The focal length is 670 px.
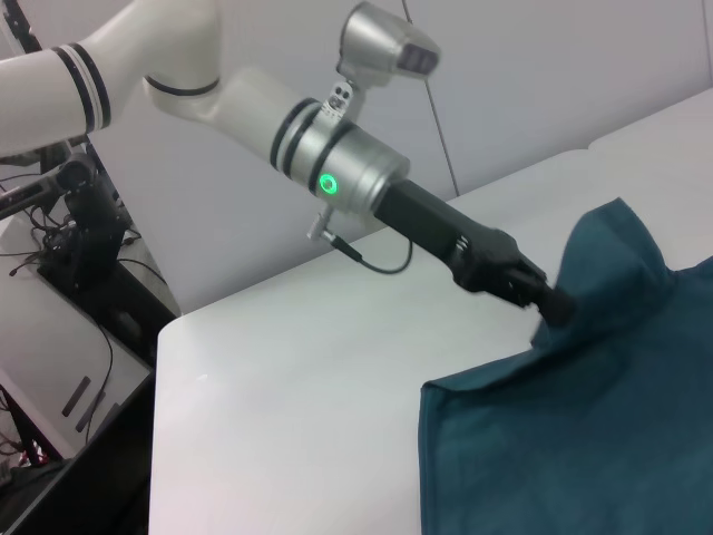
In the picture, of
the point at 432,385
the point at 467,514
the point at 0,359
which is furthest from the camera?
the point at 0,359

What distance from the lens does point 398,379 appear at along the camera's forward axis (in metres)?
0.575

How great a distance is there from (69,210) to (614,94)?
1143 millimetres

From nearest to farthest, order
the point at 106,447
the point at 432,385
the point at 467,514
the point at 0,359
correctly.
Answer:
the point at 467,514 → the point at 432,385 → the point at 106,447 → the point at 0,359

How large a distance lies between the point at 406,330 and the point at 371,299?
84 mm

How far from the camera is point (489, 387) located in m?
0.521

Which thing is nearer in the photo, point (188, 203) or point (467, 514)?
point (467, 514)

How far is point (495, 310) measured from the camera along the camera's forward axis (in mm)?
610

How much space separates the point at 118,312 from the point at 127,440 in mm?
1153

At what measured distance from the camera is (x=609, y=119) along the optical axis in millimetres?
808

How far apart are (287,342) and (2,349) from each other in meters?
1.250

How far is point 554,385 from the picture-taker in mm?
499

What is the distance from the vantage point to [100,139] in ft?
2.340

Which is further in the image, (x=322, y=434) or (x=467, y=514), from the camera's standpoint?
(x=322, y=434)

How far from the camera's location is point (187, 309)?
0.837 m

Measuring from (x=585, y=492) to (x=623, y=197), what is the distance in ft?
1.195

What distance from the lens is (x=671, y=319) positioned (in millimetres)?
514

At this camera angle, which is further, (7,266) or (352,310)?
(7,266)

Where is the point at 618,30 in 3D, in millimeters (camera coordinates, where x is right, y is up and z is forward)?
(283, 265, 756)

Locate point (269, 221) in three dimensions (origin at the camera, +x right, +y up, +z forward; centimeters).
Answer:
(-11.2, 5.7, 79.6)

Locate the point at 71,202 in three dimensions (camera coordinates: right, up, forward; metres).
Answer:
(-0.622, 0.143, 1.449)

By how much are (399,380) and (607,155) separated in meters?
0.389

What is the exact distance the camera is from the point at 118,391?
1871mm
